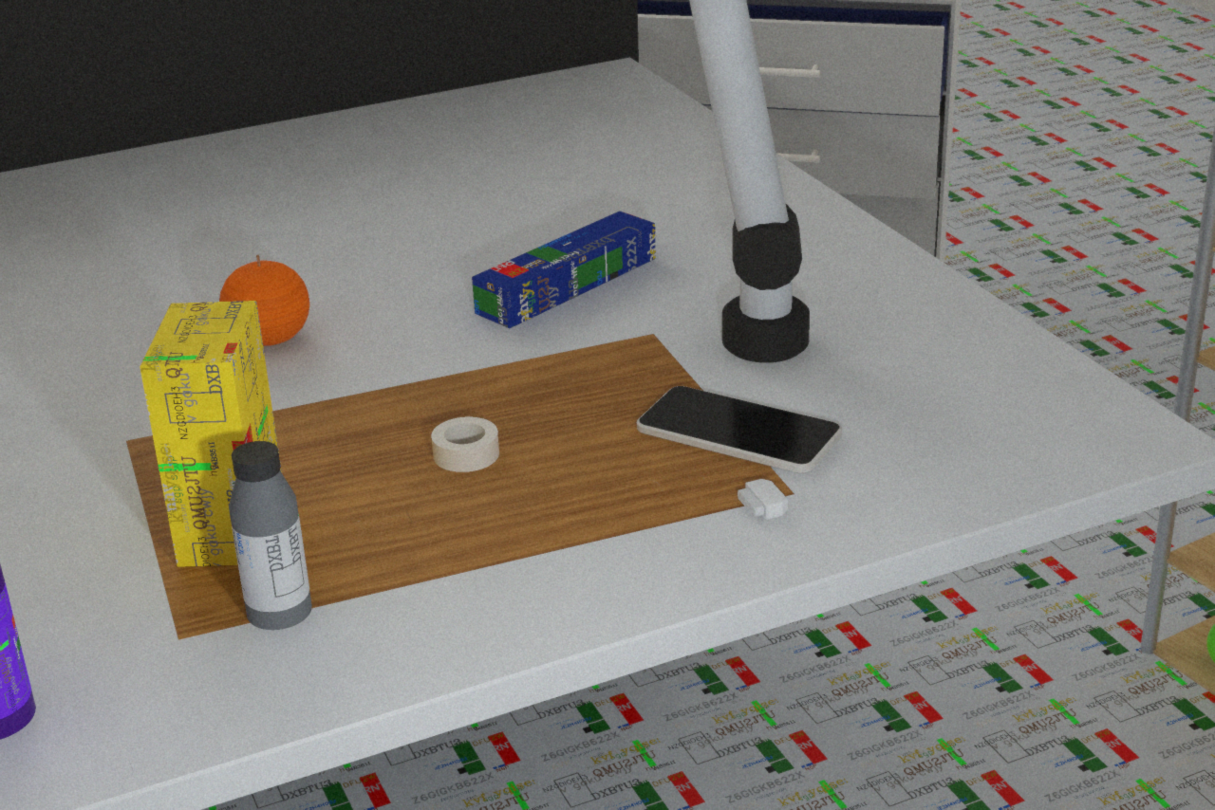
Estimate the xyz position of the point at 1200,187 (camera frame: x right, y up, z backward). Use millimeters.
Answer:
(1297, 477, -3869)

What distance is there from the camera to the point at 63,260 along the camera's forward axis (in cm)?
171.7

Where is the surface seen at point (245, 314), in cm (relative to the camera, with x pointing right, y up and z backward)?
(-25.2, 6.3, -123.1)

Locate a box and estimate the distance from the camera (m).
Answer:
[563,268], 1.581 m

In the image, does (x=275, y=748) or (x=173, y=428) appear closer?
(x=275, y=748)

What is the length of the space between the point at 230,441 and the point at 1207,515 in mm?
1963

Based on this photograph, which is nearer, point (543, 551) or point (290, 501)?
point (290, 501)

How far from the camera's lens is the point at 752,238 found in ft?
4.70

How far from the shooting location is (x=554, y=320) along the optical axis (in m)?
1.57

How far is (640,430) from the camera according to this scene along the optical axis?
1.39 meters

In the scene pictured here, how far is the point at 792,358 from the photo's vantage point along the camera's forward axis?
1490mm

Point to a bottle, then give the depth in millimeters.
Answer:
[268,539], 1147 millimeters

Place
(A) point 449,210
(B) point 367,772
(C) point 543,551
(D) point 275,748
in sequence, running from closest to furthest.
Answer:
(D) point 275,748 < (C) point 543,551 < (A) point 449,210 < (B) point 367,772

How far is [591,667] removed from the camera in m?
1.16

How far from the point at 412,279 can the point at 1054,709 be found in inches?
46.36

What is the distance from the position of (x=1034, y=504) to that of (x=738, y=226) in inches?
13.47

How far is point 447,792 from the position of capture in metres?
2.26

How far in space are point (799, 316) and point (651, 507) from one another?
0.886 feet

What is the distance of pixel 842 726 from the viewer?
2.35 meters
